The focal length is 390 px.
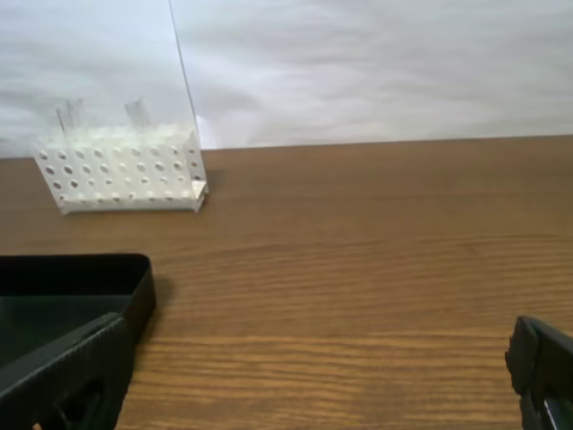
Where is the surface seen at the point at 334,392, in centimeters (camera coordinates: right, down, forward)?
(3.3, 12.1, 26.2)

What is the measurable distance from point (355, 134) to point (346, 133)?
0.014m

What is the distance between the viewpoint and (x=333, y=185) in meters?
0.507

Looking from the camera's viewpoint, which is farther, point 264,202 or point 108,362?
point 264,202

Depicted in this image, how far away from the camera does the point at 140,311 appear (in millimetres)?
316

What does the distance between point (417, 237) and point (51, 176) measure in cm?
43.0

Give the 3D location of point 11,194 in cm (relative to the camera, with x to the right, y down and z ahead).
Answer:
(-38.3, -2.9, 57.7)

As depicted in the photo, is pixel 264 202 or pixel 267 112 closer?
pixel 264 202

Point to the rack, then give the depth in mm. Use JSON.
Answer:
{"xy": [121, 167], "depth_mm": 472}

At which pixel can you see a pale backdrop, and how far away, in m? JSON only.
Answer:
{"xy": [417, 60], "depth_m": 0.550}

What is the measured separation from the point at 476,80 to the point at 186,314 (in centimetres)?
50.8

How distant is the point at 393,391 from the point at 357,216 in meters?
0.219

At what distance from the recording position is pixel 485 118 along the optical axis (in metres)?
0.581

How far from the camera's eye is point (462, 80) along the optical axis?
21.89 inches

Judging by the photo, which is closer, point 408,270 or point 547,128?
point 408,270

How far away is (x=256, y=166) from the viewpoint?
1.896 feet

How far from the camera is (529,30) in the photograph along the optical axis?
0.510m

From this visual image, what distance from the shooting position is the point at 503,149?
55.3 cm

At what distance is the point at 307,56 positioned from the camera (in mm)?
565
